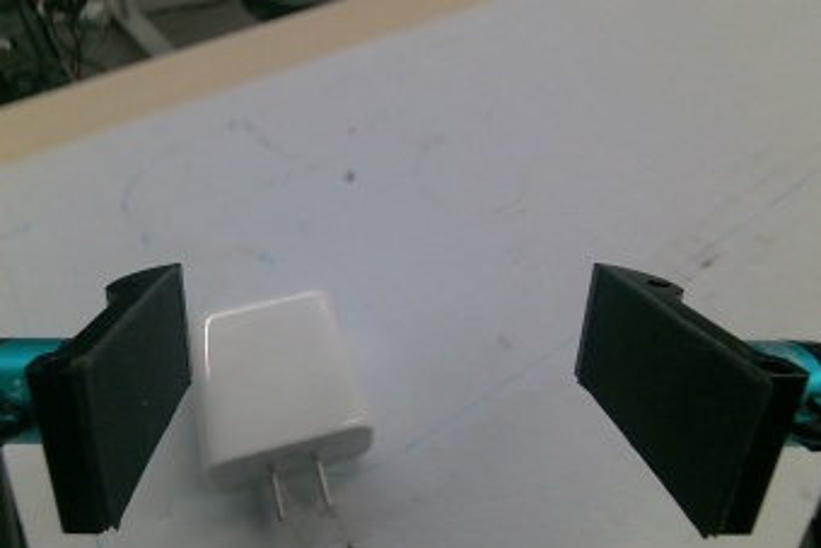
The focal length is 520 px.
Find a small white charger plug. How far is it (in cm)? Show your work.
Position in the image: (278, 387)
Edges: (200, 425), (357, 389)
Apparent size = √((357 − 200)² + (425 − 389)²) = 161 px
Actual size ≈ 4.4 cm
Distance from the camera = focal length × actual size / apparent size = 520 × 4.4 / 161 = 14.2 cm
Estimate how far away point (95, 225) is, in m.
0.214
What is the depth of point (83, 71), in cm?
144.1
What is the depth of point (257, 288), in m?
0.195
